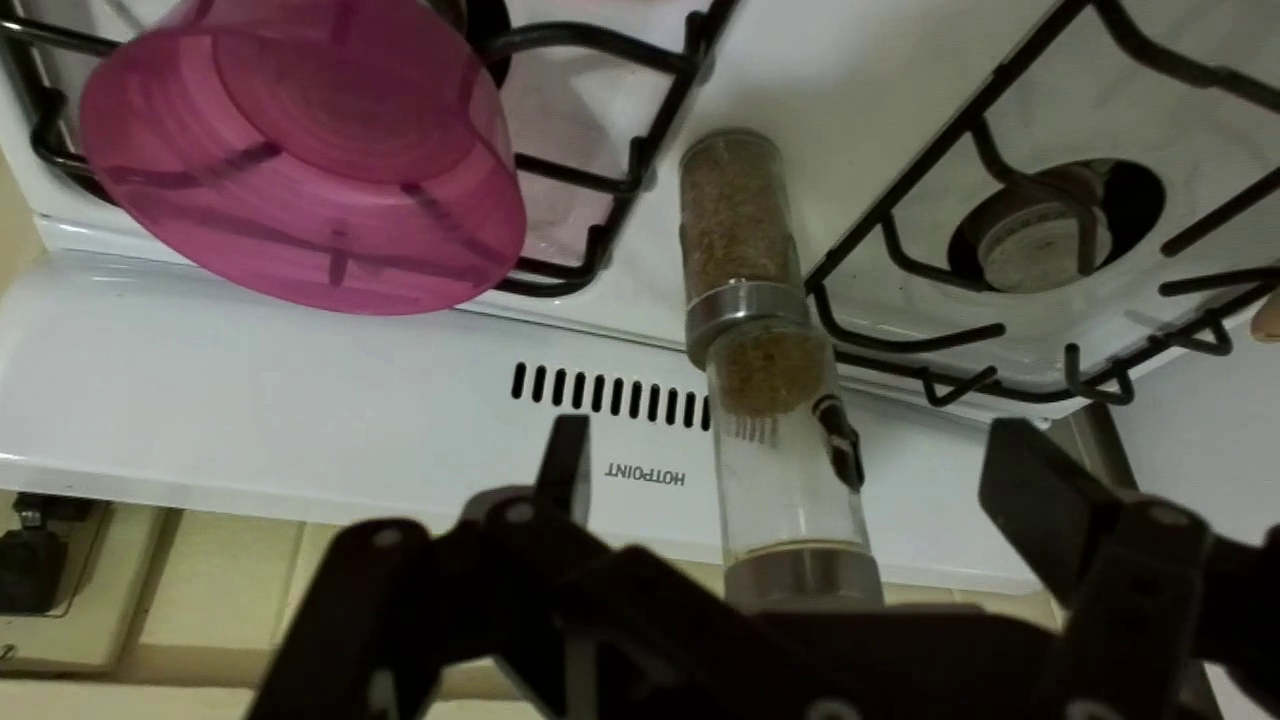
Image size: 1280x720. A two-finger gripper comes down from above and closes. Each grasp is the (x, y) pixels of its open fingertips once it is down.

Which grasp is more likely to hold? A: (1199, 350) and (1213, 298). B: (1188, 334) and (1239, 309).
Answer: A

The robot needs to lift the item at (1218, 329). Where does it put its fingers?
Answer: [[1146, 342], [1247, 315]]

